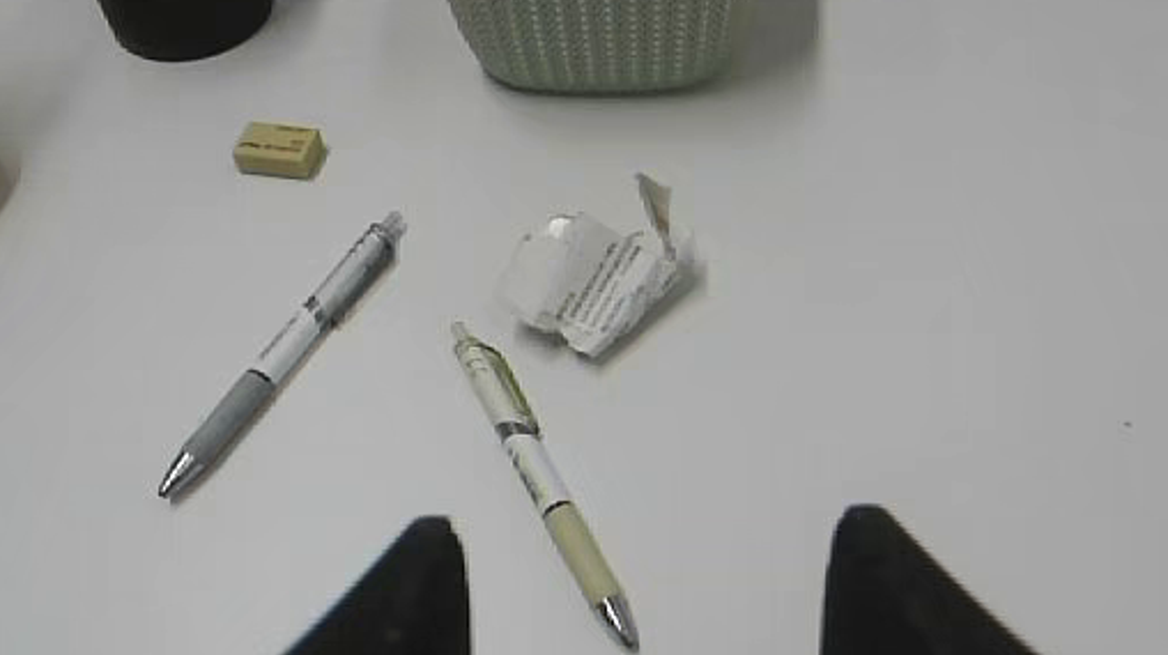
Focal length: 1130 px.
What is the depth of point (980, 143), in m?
0.492
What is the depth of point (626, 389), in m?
0.416
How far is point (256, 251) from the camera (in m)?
0.462
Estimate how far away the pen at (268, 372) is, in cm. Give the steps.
Actual size ≈ 14.5 cm
Opposite edges: (161, 496), (401, 221)
Size in pixels = sqrt((401 - 161)^2 + (496 - 221)^2) = 365 px
Depth = focal length * actual size / size in pixels = 1130 * 14.5 / 365 = 44.9 cm
